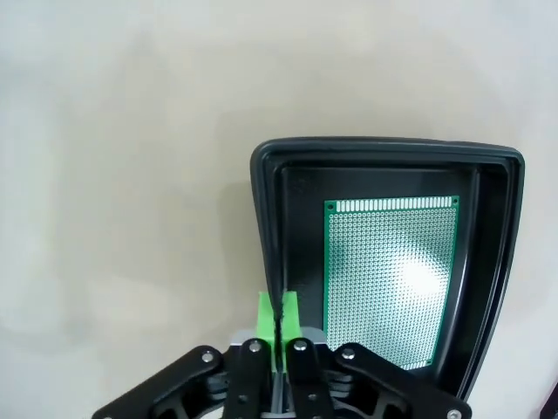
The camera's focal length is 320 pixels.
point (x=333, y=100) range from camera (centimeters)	14.8
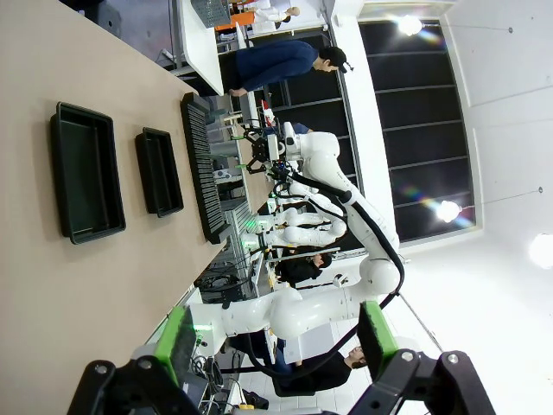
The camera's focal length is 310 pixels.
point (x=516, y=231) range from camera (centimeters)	431.9
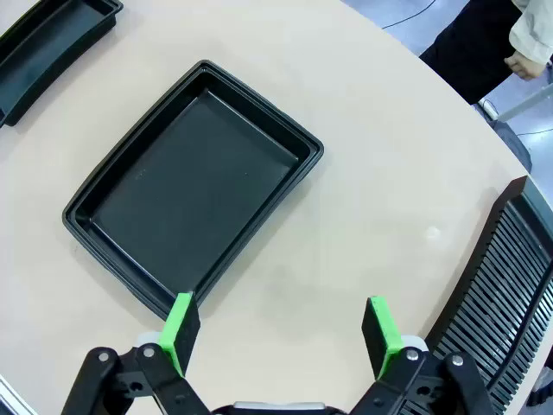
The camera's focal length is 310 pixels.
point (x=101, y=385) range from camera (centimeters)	7.2
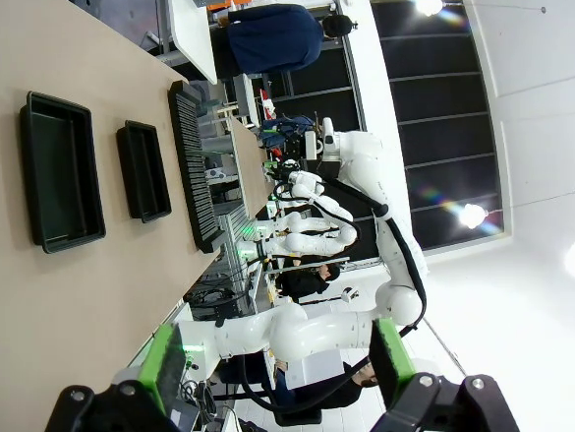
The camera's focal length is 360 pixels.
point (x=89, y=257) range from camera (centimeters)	45.1
